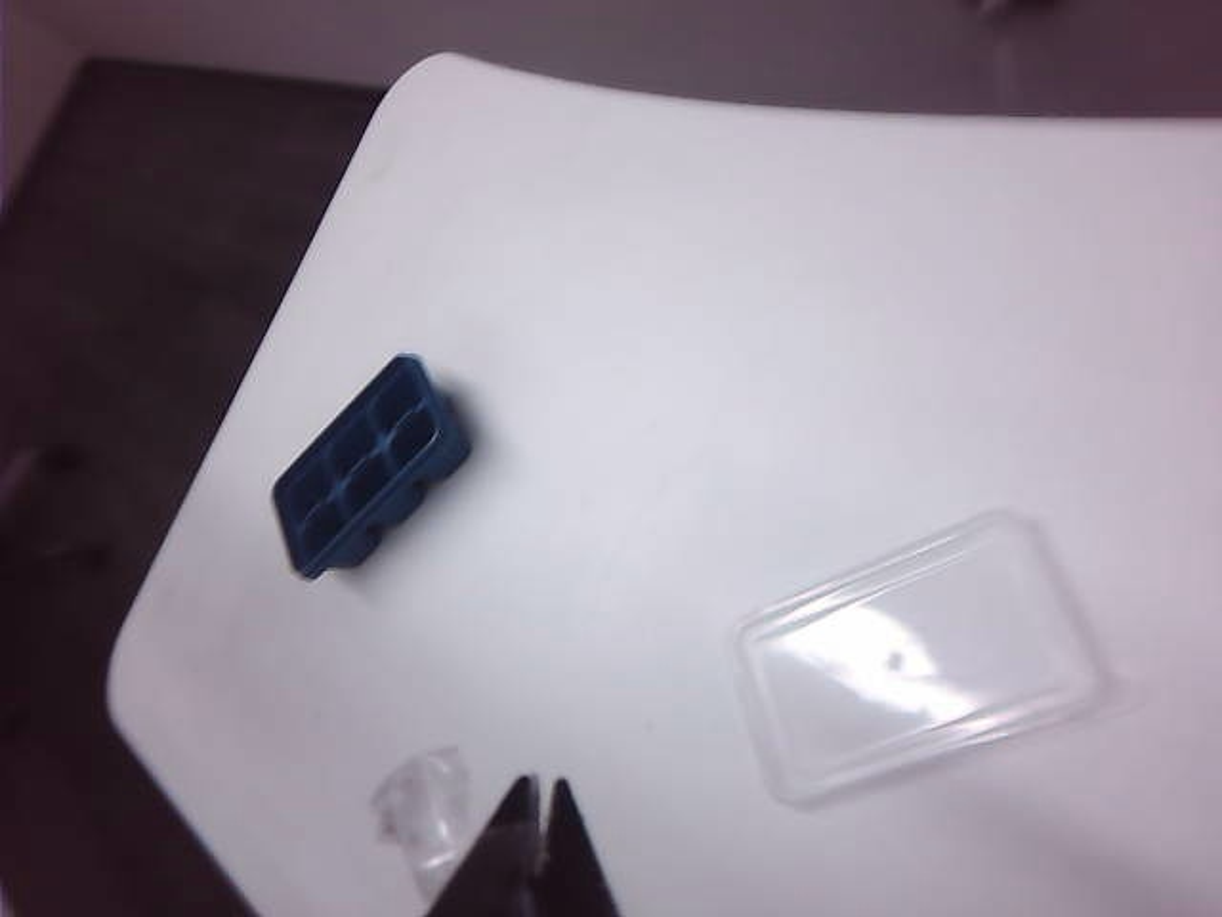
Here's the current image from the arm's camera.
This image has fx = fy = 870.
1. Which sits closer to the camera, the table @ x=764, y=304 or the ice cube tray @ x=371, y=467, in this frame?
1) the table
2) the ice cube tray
1
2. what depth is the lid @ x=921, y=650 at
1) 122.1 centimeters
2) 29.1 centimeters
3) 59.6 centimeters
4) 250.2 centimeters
2
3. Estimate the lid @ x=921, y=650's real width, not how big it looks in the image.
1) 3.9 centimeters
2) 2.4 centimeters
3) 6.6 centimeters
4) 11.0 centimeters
3
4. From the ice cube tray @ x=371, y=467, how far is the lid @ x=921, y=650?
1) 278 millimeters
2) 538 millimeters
1
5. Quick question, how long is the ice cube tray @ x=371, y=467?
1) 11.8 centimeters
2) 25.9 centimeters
1
